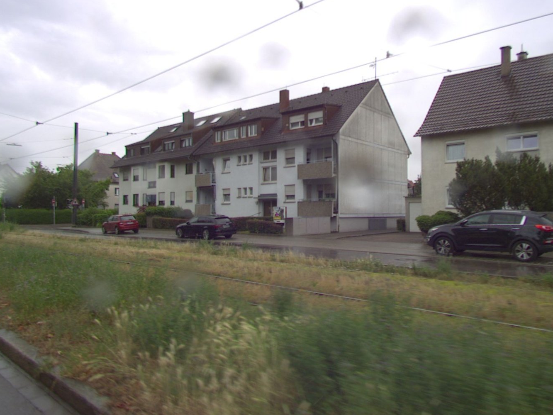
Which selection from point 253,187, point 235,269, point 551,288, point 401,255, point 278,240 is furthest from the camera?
point 253,187

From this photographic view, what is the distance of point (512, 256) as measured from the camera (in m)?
13.5

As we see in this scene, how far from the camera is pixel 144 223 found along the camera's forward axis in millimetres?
38534

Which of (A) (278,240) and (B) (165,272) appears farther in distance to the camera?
(A) (278,240)

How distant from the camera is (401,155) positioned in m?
36.6

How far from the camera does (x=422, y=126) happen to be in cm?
2577

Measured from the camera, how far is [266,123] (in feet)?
118

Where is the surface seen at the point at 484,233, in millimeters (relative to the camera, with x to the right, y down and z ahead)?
(7170, 874, 13981)

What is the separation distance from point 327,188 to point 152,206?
2232cm

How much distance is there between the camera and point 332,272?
11.0m

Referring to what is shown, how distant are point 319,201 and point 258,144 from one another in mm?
7147

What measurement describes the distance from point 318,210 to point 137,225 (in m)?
14.3

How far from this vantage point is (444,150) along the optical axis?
951 inches

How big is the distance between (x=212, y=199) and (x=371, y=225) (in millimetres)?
16499

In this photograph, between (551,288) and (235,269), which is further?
(235,269)

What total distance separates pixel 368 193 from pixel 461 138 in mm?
9729

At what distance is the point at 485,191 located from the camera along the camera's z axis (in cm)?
1677

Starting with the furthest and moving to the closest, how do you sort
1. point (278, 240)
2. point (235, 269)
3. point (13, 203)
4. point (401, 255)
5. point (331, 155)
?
point (13, 203) → point (331, 155) → point (278, 240) → point (401, 255) → point (235, 269)

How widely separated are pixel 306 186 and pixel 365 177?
4640 millimetres

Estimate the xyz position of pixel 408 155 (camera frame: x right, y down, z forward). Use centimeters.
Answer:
(1220, -473, 3781)

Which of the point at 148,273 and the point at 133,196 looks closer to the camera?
the point at 148,273

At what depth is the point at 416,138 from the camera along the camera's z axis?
24.9m

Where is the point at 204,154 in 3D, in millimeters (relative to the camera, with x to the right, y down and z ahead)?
(-6847, -4934, 39706)
